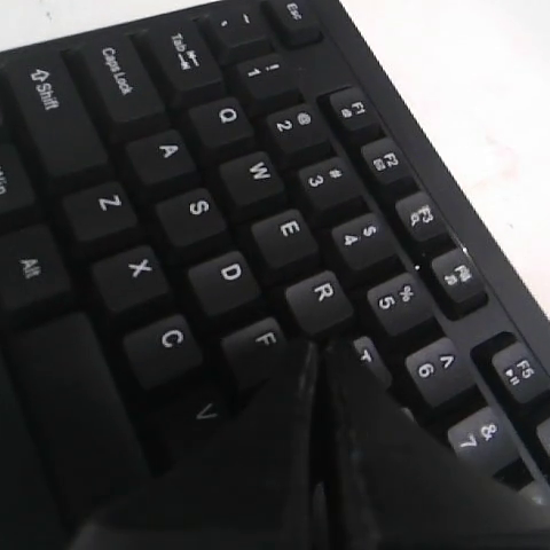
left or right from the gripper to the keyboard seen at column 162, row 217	Left
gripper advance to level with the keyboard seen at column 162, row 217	0.034 metres
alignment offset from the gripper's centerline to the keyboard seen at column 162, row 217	Left by 0.038 metres, up by 0.032 metres
